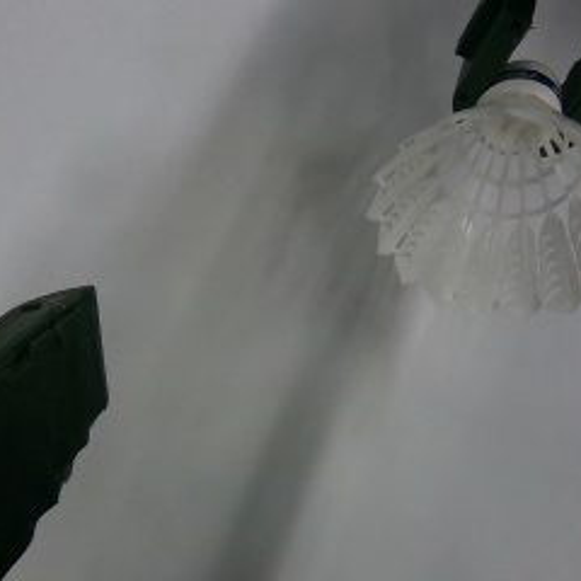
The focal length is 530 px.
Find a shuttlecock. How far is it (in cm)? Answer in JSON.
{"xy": [504, 209], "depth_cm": 14.9}
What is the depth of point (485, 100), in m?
0.159
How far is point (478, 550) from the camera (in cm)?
19.0
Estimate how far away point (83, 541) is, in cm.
17.7
